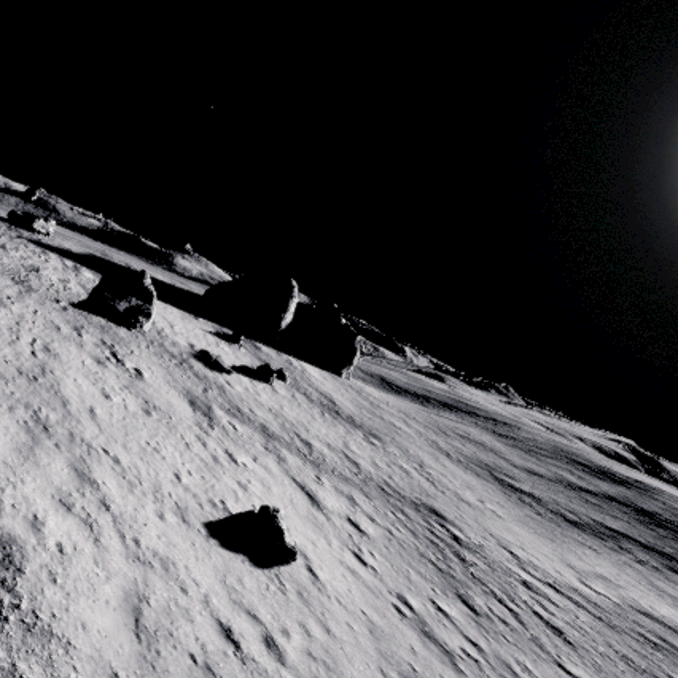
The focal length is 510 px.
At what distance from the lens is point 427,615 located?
1525cm

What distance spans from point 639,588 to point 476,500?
1044 cm

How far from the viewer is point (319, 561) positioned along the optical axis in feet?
47.8

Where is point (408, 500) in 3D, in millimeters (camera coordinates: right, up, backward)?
(3635, -8780, -27103)

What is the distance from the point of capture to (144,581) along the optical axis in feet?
30.5

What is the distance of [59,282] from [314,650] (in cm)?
2343

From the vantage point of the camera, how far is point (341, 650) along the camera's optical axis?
36.2 feet

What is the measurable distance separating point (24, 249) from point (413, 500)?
2620cm

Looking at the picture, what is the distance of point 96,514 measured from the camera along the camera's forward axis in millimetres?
10310

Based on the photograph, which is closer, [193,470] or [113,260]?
[193,470]

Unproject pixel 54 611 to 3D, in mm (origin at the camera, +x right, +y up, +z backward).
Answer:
(-4532, -4370, -7403)

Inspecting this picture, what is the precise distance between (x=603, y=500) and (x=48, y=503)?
2322 inches

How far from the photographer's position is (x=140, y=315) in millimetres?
17686

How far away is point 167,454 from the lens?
15223 mm

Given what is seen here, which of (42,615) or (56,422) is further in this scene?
(56,422)

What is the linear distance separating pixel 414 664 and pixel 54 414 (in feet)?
37.6

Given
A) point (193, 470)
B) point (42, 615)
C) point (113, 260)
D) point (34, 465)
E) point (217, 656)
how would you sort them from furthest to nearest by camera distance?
1. point (113, 260)
2. point (193, 470)
3. point (34, 465)
4. point (217, 656)
5. point (42, 615)

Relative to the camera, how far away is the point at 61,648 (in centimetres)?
689

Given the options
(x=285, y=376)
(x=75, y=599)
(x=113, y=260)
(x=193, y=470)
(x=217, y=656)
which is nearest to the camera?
(x=75, y=599)

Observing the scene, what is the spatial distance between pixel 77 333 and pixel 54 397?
23.8 feet

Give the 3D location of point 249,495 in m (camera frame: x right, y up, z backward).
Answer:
(-2.95, -5.15, -15.96)

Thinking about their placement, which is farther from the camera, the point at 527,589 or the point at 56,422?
the point at 527,589

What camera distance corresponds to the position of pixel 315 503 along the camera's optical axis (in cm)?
1887
